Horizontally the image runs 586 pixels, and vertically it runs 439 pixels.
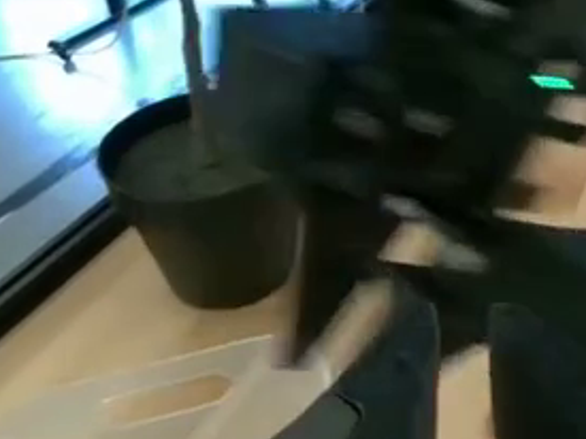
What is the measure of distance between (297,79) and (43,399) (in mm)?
298

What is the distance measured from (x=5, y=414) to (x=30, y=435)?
2.3 centimetres

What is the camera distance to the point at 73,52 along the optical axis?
10.042 feet

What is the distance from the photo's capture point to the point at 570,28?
0.18 meters

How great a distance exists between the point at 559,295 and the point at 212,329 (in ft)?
0.97

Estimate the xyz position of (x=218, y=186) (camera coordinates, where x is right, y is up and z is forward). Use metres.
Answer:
(-0.040, 0.018, 0.395)

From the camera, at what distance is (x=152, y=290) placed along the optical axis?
0.46 meters

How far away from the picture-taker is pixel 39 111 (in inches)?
105.60

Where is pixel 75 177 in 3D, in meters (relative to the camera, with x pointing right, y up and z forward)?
(-0.683, 0.133, 2.302)

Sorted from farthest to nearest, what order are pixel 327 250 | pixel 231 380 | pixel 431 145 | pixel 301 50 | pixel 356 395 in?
pixel 231 380 > pixel 327 250 > pixel 431 145 > pixel 301 50 > pixel 356 395

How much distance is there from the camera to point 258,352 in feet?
1.32

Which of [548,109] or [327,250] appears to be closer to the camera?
[548,109]

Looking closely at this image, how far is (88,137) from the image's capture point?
2.51 meters

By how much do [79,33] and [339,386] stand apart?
3.29 m

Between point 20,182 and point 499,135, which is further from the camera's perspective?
point 20,182

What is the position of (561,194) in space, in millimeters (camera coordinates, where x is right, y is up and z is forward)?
(197, 18, 485)

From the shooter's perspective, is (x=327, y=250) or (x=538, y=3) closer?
(x=538, y=3)

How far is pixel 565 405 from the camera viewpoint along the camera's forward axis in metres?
0.07

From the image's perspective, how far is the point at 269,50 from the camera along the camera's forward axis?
168 mm

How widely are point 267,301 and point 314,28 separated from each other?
0.928 ft

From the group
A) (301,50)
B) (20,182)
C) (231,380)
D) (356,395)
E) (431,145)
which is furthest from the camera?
(20,182)

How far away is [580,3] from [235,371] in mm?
279

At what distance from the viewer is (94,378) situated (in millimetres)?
401
